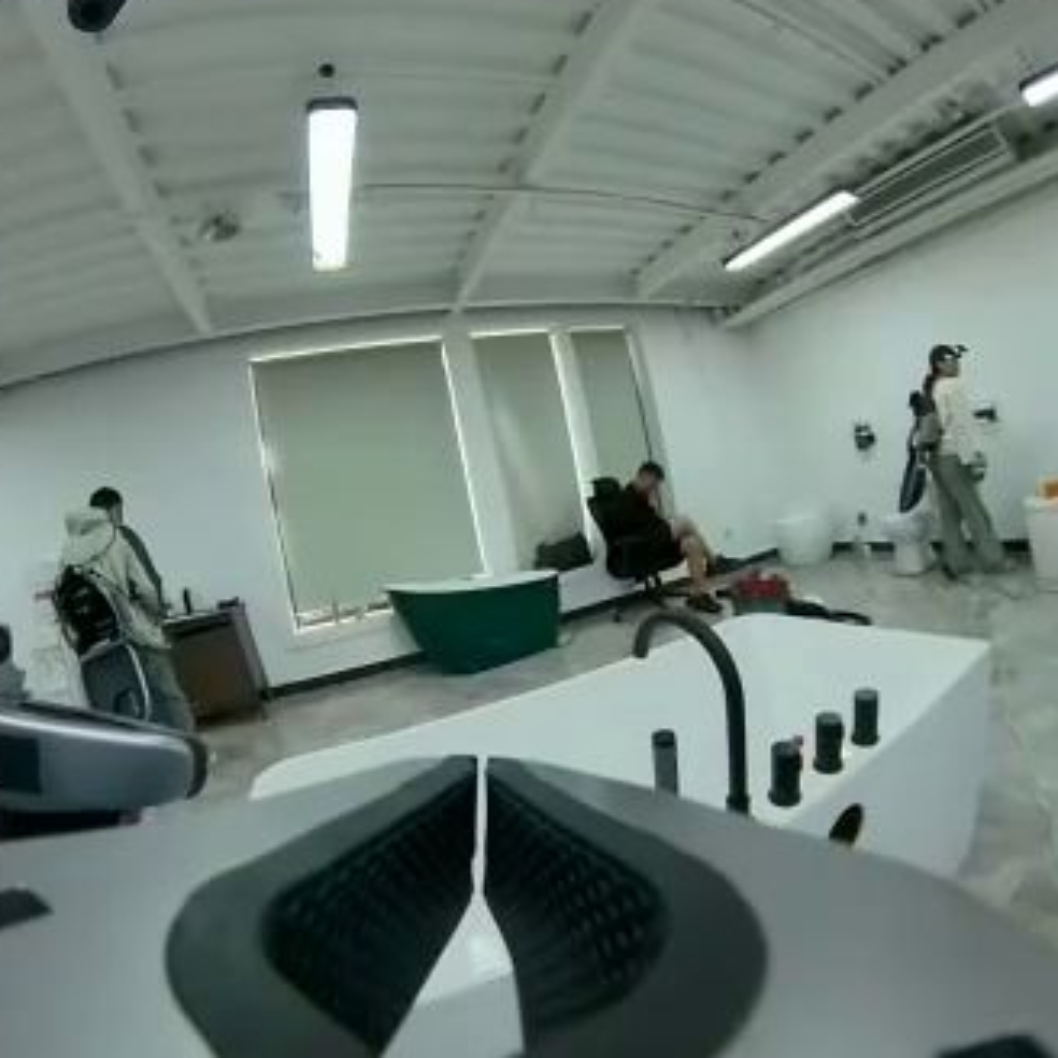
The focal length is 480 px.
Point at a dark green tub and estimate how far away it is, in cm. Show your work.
Pixel: (472, 614)
Edge pixels: (408, 630), (559, 616)
Apparent size = sqrt((559 - 408)^2 + (630 - 616)^2) = 152 px
Real size: about 107.2 cm
Distance from the camera = focal length * real size / apparent size = 480 * 107.2 / 152 = 338.5 cm
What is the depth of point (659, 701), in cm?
126.0
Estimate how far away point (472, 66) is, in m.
1.650
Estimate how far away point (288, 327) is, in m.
3.569
